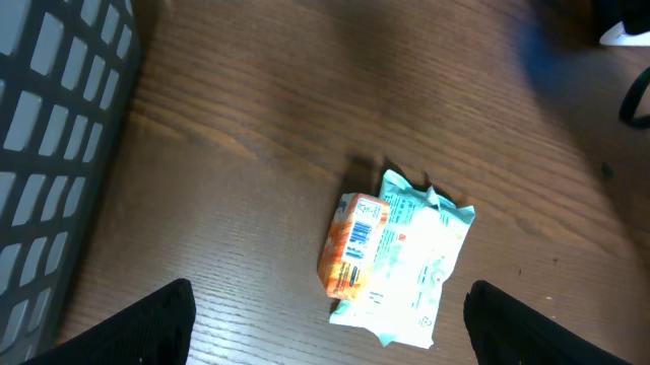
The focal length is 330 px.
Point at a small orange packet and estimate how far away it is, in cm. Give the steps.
Location: (360, 219)
Edge pixels: (335, 297), (367, 195)
Size in pixels = sqrt((367 - 335)**2 + (297 - 195)**2) = 107 px
Physical size ~ 7.4 cm
Distance from the camera = focal length * physical size / size in pixels = 330 * 7.4 / 107 = 22.8 cm
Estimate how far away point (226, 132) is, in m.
0.273
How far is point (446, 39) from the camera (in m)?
0.303
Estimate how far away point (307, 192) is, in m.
0.279
